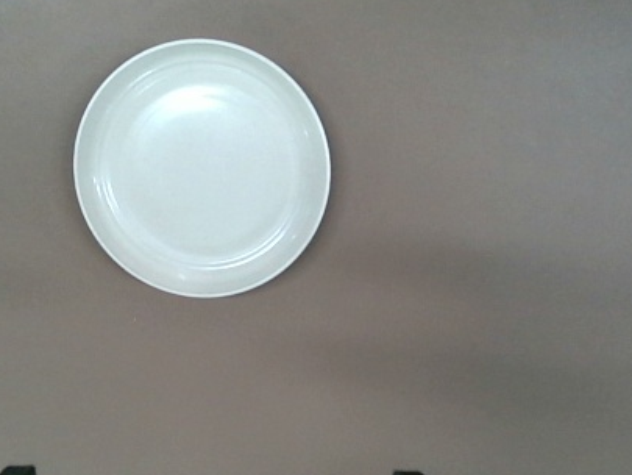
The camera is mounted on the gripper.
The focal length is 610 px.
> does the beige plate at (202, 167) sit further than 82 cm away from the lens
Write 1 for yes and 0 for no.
0
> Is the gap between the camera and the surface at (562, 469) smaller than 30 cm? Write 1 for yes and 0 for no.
0
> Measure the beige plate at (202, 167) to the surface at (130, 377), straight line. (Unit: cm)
19.9 cm
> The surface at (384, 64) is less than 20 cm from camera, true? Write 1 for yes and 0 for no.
0
